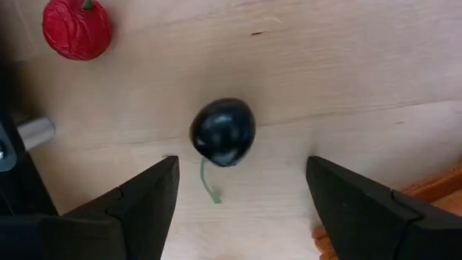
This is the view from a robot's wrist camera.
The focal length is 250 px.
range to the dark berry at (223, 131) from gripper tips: 24 millimeters.
